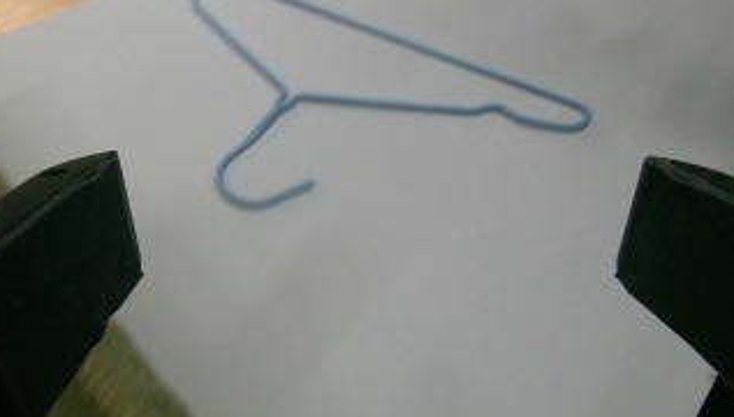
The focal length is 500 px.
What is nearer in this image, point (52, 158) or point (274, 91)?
point (52, 158)

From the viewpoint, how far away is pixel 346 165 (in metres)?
0.32

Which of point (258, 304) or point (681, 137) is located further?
point (681, 137)

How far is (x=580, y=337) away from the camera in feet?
0.88

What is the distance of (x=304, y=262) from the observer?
27.7cm

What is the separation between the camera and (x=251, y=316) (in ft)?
0.83

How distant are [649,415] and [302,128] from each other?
0.842ft

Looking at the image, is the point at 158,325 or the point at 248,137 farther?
the point at 248,137

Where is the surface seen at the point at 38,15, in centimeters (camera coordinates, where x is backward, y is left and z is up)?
(-39.1, 26.3, 15.5)

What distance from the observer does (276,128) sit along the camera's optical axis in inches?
13.26

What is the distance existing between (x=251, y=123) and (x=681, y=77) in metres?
0.34

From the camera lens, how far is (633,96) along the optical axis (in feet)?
1.29

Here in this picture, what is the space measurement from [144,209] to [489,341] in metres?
0.21

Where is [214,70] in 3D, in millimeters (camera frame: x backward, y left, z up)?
(-365, 112, 101)

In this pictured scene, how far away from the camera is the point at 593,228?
31.4 centimetres

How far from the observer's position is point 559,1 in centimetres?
46.5

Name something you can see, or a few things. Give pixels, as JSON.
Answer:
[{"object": "hanger", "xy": [369, 91]}]

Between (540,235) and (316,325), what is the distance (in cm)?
14.7
